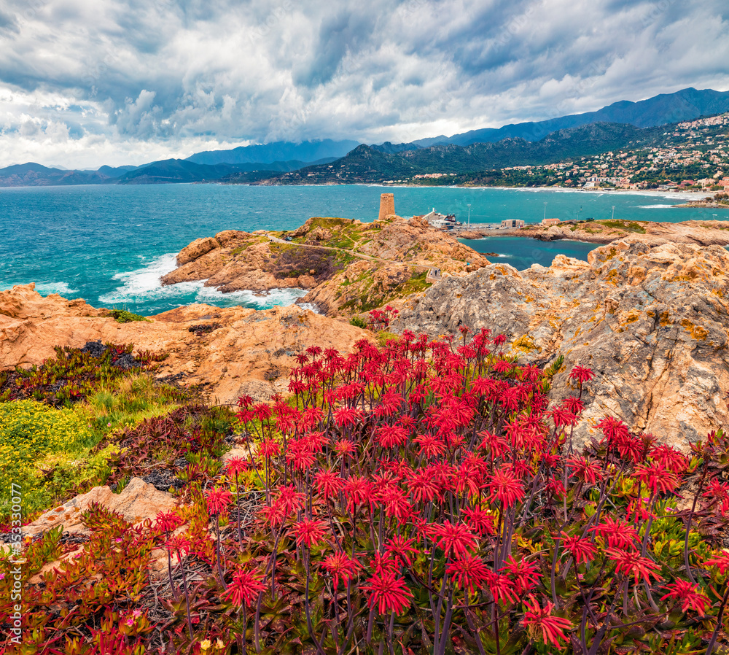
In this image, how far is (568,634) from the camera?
355 centimetres

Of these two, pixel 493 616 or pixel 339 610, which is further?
pixel 339 610

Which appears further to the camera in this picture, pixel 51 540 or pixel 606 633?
pixel 51 540

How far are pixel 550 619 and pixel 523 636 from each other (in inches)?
60.9

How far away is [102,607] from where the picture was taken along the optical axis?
4414 millimetres

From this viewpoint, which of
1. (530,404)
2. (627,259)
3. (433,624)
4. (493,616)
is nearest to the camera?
(493,616)

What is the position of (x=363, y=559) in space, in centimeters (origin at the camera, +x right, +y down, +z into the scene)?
(-1, 287, 443)

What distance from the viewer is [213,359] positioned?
13.5m

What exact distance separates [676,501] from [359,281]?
4786cm

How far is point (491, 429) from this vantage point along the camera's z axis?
608 cm

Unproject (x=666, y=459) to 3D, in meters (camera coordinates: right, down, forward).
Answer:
(2.87, 1.25, 3.40)

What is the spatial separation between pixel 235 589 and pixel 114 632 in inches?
90.9

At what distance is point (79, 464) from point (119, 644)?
541 cm

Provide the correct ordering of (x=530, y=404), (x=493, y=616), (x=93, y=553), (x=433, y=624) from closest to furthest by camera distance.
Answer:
(x=493, y=616), (x=433, y=624), (x=93, y=553), (x=530, y=404)

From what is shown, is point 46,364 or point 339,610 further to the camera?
point 46,364

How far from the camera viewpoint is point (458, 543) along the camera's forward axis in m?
2.85

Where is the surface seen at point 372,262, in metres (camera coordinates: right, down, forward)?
(1.25, -10.66, 58.53)

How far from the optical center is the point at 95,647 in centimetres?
371

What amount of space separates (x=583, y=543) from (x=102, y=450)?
9535 millimetres

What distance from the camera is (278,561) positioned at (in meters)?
4.78

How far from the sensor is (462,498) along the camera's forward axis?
509cm

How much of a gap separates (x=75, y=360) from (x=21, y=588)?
10710 mm

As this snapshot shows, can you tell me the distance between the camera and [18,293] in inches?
723
